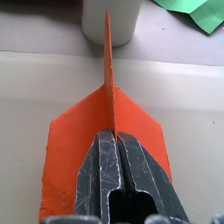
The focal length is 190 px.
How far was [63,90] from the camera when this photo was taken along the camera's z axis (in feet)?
0.575

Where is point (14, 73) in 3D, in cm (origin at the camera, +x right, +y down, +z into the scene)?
(-9.1, -3.6, 17.4)

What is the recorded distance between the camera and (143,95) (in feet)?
0.622

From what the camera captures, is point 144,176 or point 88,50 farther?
point 88,50

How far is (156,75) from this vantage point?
20.8 cm

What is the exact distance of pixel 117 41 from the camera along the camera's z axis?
21.2 cm

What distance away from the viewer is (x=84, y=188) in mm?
60

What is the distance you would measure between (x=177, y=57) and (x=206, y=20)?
75mm

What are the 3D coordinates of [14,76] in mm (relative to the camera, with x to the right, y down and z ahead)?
(-90, -33, 173)

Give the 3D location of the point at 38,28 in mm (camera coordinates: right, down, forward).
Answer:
(-83, -93, 211)

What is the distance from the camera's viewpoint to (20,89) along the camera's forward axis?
0.167 m

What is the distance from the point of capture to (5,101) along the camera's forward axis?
0.158 meters

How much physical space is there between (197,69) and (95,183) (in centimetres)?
20.8

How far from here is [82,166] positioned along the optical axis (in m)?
0.069

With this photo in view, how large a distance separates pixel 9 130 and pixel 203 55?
23.1 cm

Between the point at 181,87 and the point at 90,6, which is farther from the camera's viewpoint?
the point at 181,87

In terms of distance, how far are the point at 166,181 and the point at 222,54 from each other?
24.2cm

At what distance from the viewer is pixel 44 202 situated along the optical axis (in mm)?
99

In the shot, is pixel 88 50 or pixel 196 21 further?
pixel 196 21

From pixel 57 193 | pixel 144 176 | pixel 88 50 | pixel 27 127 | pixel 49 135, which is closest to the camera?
pixel 144 176

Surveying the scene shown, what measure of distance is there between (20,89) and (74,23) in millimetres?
108

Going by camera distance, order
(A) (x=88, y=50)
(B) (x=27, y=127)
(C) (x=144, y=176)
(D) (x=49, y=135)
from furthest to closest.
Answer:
1. (A) (x=88, y=50)
2. (B) (x=27, y=127)
3. (D) (x=49, y=135)
4. (C) (x=144, y=176)

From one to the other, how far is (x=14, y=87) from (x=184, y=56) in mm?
191
